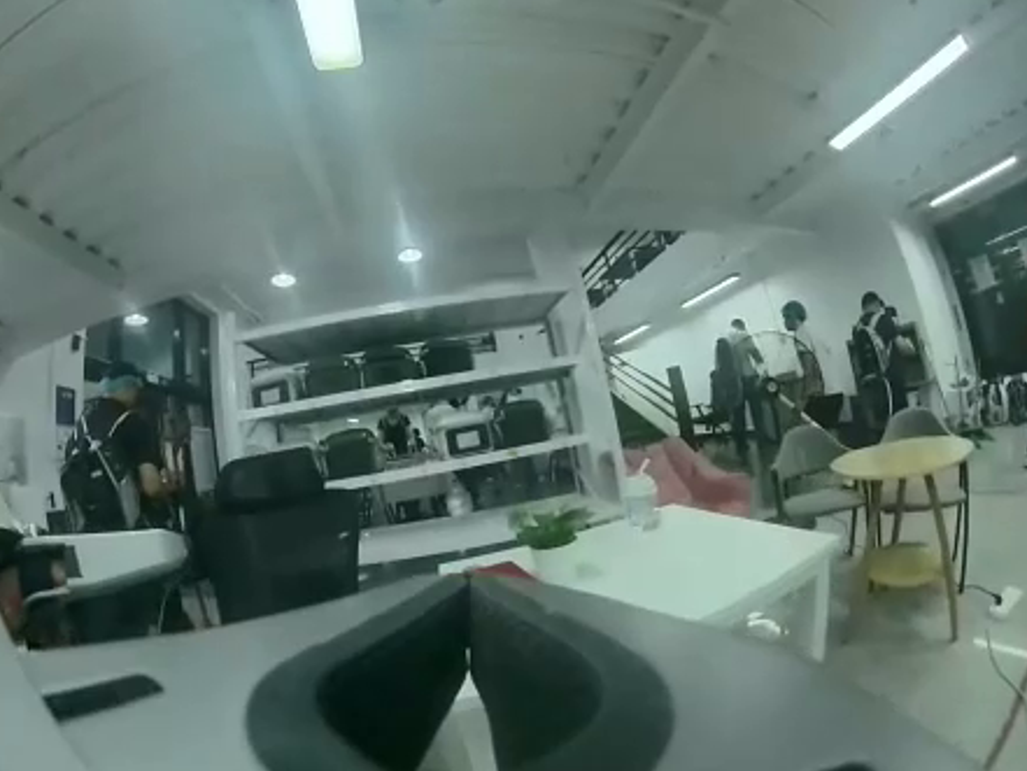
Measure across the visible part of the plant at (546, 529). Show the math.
True span ≈ 15.1 cm
Endpoints: (516, 533), (585, 524)
Span in the image = √((585 - 516)² + (533 - 524)²) = 70 px
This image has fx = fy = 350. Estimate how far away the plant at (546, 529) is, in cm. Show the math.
Depth = focal length · true span / span in the image = 350 · 15.1 / 70 = 75.5 cm
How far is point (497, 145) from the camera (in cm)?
195.2
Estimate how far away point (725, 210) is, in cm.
268.9
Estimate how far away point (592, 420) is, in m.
2.214
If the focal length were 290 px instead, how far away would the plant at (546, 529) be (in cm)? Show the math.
Depth = focal length · true span / span in the image = 290 · 15.1 / 70 = 62.6 cm
